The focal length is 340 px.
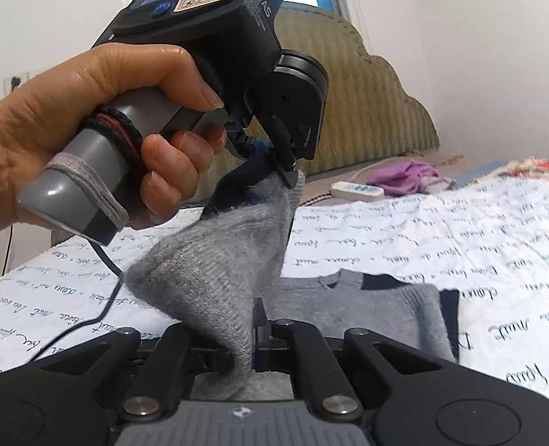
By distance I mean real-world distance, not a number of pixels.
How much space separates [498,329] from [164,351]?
1.003 ft

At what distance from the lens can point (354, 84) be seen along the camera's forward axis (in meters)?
1.506

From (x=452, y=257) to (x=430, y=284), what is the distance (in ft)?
0.416

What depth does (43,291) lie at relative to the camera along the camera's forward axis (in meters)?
0.438

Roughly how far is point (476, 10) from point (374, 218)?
1839mm

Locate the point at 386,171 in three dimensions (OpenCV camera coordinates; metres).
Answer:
(0.369, -0.166, 1.061)

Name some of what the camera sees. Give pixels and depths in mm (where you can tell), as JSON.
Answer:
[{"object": "small grey sweater", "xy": [358, 307], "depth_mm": 319}, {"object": "black cable", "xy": [81, 324]}]

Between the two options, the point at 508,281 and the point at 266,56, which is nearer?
the point at 266,56

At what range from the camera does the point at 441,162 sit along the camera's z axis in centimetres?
145.9

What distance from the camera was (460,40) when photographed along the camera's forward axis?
1.635 metres

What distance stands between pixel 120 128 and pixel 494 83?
2.110 m

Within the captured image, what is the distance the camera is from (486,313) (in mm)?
283

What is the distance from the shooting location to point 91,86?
116 millimetres

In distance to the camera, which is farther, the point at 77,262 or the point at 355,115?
the point at 355,115

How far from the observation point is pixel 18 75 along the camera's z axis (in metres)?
0.767

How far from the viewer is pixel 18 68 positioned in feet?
2.503

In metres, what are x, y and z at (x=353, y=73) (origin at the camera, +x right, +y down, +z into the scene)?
(0.393, -0.717, 1.496)

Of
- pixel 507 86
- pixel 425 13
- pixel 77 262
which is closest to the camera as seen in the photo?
pixel 77 262
